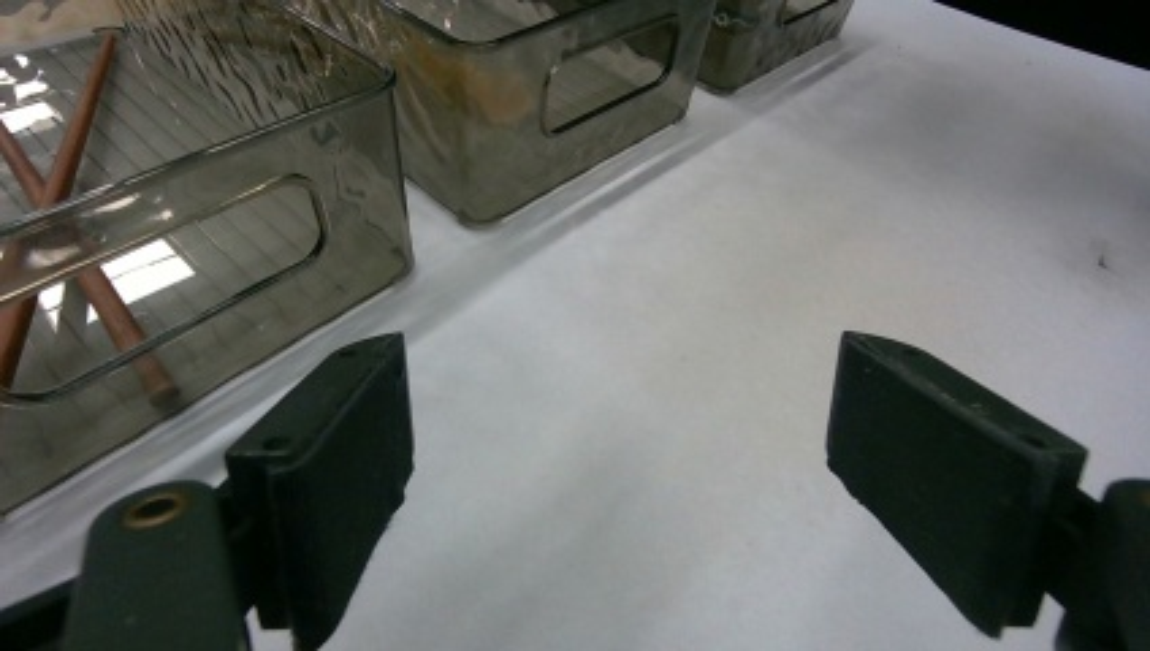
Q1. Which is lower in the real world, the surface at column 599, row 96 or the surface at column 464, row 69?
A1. The surface at column 599, row 96.

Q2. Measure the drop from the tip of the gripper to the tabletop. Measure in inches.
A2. 2.8 inches.

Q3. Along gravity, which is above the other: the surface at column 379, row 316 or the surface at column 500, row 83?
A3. The surface at column 500, row 83.

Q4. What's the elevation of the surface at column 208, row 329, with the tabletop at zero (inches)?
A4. 1.0 inches.

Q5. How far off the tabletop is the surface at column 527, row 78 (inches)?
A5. 2.4 inches.

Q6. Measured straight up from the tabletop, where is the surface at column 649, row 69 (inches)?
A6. 1.3 inches.

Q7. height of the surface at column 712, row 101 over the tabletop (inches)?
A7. 0.0 inches.

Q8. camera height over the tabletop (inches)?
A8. 6.4 inches.

